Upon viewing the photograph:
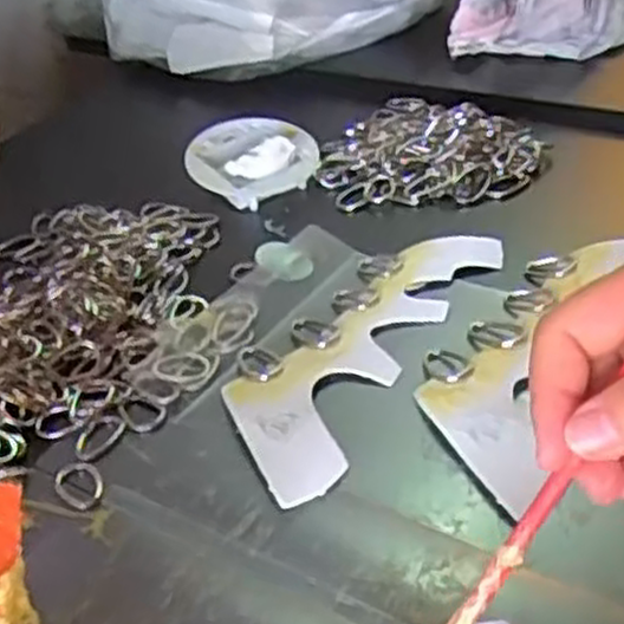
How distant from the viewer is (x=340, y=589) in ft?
1.165

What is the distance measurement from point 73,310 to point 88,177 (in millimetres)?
535

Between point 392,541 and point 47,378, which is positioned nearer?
point 392,541

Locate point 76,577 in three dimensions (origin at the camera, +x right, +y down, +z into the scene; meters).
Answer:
(-0.097, 0.109, 0.380)

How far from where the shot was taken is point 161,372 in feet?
1.551

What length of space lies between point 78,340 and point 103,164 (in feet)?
1.769

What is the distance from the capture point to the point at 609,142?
0.633 m

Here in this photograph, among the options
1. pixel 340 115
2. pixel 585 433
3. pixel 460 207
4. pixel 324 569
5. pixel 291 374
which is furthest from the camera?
pixel 340 115

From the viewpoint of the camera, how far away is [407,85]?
72.2 cm

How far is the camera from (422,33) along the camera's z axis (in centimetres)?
84.0

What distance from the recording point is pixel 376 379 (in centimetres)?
45.4

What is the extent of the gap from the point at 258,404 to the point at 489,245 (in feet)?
0.573

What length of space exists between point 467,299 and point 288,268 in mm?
104

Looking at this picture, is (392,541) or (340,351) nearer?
(392,541)

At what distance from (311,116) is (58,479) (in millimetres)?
445

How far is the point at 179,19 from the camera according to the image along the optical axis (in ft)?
2.555

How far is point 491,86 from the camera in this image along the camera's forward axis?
0.708 metres

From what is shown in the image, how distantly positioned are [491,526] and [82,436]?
0.201 meters

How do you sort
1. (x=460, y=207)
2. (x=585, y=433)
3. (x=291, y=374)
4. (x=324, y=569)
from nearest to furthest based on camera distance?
(x=585, y=433)
(x=324, y=569)
(x=291, y=374)
(x=460, y=207)

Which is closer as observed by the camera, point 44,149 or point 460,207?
point 460,207

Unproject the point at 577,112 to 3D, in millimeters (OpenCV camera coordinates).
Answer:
(190, -142, 656)

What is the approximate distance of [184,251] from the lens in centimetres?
57.0

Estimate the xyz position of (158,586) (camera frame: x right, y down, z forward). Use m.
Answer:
(-0.061, 0.109, 0.367)
